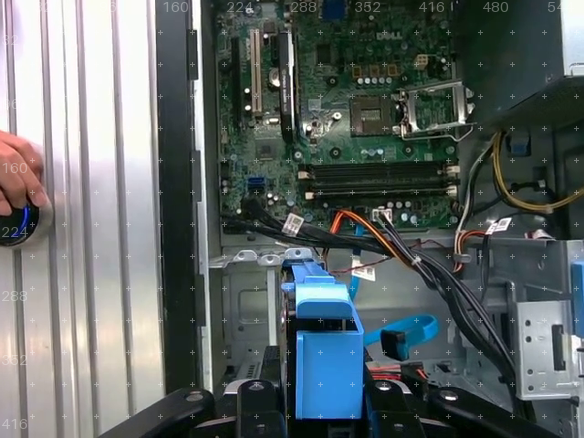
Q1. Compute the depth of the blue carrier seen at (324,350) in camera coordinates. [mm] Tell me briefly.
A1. It's 109 millimeters away.

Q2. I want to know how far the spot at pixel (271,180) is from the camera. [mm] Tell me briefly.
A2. Its depth is about 372 millimeters.

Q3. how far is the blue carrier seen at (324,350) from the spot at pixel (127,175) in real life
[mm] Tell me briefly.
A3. Roughly 354 millimeters in a straight line.

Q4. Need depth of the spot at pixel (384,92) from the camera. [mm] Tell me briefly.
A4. Maybe 373 millimeters.

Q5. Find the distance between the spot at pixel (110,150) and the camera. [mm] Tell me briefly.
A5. The spot at pixel (110,150) sits about 396 millimeters away.

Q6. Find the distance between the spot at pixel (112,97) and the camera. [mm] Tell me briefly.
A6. The spot at pixel (112,97) sits about 397 millimeters away.

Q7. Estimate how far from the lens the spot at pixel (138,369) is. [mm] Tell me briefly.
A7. Its depth is about 390 millimeters.

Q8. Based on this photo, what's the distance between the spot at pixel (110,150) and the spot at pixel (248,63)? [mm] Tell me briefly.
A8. approx 177 millimeters

